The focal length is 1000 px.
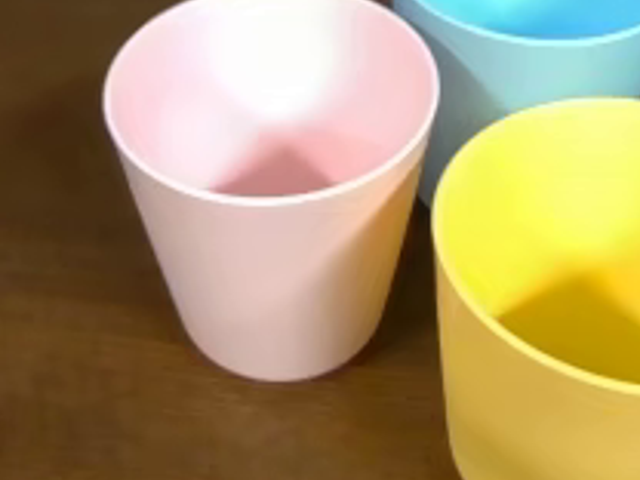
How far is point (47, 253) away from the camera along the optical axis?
0.304 metres

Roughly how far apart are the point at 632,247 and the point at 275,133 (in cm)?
9.7

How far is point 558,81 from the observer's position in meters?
0.241

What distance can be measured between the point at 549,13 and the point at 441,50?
2.79 inches

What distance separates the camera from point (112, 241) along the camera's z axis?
306 millimetres

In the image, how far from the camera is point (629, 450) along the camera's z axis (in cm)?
18.8

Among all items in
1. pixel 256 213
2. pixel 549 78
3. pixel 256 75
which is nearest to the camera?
pixel 256 213

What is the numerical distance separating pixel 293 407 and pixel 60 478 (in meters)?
0.062

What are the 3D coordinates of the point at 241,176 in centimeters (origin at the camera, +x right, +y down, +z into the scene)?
(-2.2, -1.8, 28.0)

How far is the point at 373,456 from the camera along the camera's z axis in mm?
256

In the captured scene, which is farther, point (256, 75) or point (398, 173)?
point (256, 75)

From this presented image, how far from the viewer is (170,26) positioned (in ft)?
0.782

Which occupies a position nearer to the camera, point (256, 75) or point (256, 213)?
point (256, 213)

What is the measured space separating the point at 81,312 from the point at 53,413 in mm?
34

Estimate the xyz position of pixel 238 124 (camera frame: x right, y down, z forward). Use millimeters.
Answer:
(-22, -31, 269)

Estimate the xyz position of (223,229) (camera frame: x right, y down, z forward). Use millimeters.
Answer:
(-21, -2, 211)

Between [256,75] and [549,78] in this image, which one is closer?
[549,78]

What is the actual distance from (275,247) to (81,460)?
8.6cm

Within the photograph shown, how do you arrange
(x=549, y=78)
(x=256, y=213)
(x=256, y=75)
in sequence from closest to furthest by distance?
(x=256, y=213), (x=549, y=78), (x=256, y=75)

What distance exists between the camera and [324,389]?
0.270 m

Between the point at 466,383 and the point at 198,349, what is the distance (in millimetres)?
97

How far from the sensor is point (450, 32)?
24.1 cm

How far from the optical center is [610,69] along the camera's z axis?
241 millimetres
